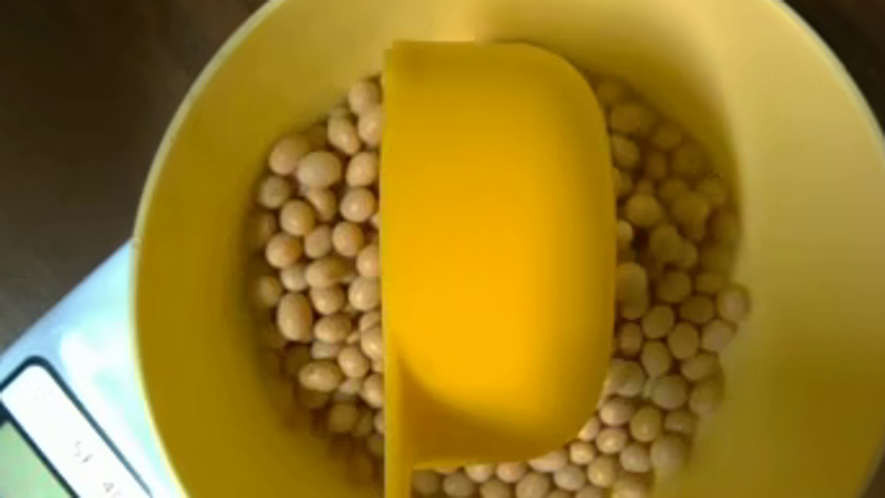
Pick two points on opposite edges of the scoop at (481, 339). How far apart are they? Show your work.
True span ~ 2.9 cm
Edge pixels: (385, 339), (610, 339)
Span in pixels = 610 - 385 = 225 px
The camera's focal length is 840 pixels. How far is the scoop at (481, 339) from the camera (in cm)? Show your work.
Depth = focal length * true span / span in pixels = 840 * 2.9 / 225 = 10.8 cm
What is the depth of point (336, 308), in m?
0.160
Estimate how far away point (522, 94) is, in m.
0.105
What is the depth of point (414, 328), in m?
0.100
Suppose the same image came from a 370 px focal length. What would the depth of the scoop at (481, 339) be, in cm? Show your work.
Depth = focal length * true span / span in pixels = 370 * 2.9 / 225 = 4.8 cm
